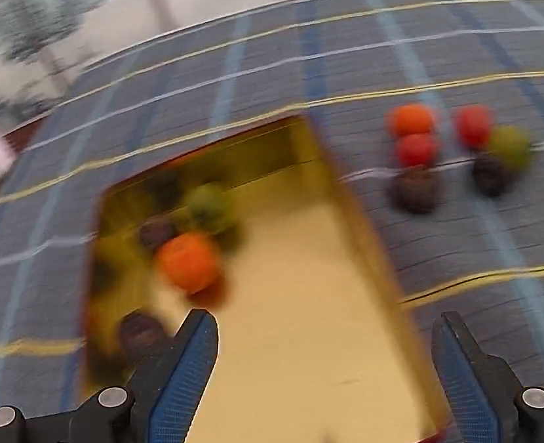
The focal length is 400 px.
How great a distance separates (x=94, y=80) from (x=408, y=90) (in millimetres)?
521

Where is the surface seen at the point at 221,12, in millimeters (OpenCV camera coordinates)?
(-157, -588, 1034)

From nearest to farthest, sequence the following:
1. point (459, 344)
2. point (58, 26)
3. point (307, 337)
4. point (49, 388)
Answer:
point (459, 344) < point (307, 337) < point (49, 388) < point (58, 26)

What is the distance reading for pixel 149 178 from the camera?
29.8cm

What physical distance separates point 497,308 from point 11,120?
1.81m

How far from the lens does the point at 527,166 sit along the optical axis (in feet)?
0.84

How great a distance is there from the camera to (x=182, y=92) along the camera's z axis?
18.51 inches

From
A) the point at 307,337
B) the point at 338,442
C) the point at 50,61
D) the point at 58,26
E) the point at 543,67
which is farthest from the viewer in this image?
the point at 50,61

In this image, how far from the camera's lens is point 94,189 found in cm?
39.4

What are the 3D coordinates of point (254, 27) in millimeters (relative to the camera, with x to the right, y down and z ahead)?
(-32, -285, 550)

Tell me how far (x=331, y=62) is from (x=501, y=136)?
23.4cm

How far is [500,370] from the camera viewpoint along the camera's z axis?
0.249 ft

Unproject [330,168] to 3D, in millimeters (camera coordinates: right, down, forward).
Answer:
(40, -36, 272)

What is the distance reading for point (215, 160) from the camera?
30.1 centimetres

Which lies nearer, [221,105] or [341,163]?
[341,163]

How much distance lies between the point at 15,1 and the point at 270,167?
1349 millimetres

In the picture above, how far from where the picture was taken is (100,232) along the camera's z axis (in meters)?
0.28

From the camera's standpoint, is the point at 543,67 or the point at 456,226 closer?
the point at 456,226

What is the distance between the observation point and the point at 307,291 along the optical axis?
0.25 metres

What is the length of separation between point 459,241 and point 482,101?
0.16m

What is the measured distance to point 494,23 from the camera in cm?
40.4

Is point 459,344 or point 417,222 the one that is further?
point 417,222

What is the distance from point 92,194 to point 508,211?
37.8 cm
